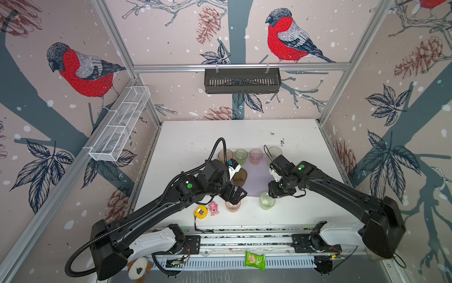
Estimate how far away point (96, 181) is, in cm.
70.1
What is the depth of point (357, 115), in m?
0.916
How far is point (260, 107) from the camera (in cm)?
120.0
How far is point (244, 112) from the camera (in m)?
1.222
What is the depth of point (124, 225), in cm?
41.0
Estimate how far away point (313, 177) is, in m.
0.529
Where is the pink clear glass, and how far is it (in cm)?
(256, 156), 103.4 cm
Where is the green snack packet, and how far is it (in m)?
(252, 260), 0.692 m
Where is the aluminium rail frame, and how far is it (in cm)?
(222, 247), 73.6 cm
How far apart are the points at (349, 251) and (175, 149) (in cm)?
101.5
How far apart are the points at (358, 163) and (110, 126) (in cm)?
121.9
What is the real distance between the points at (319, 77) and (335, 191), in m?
0.773
